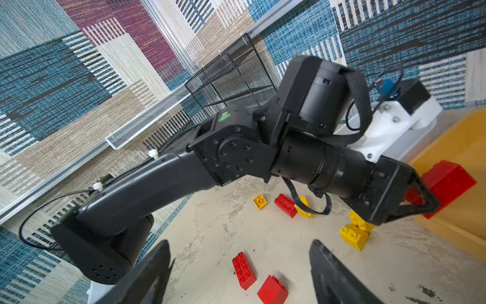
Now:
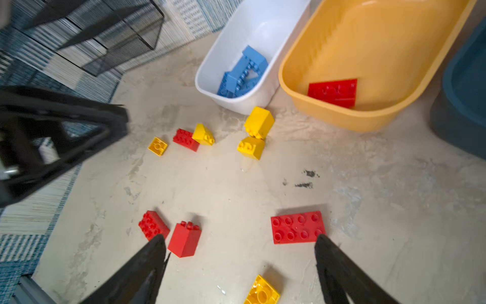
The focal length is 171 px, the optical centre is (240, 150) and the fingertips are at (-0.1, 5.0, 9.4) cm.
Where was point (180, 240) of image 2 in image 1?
[271, 293]
